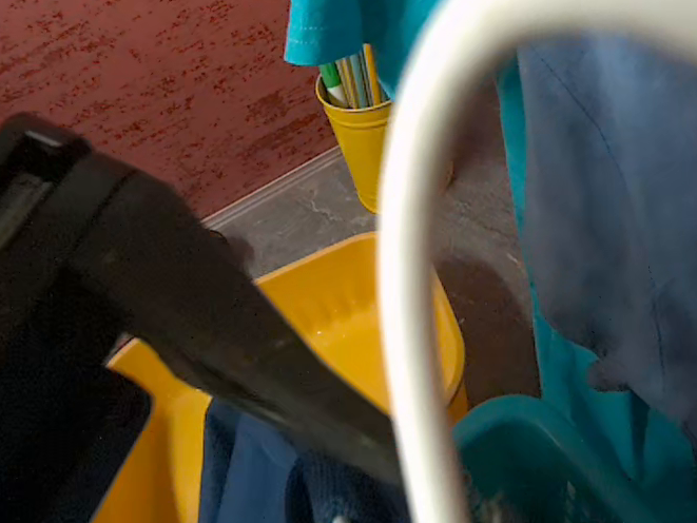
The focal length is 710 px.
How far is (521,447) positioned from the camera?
369 mm

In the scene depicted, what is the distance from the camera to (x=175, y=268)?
0.447 ft

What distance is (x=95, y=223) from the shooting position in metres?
0.136

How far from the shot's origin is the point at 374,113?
557 millimetres

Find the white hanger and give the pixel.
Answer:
(401, 289)

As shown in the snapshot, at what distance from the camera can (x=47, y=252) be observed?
0.442 ft

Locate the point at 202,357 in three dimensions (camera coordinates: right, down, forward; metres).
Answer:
(-0.024, 0.014, 0.134)

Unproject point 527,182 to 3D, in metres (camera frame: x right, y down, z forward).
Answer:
(0.084, -0.034, 0.318)

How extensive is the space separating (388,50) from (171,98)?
38.9cm

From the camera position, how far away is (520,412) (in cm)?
36.5

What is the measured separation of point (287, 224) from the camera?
68.9 centimetres

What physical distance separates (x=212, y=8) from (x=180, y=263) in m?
0.581

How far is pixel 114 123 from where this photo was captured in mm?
702
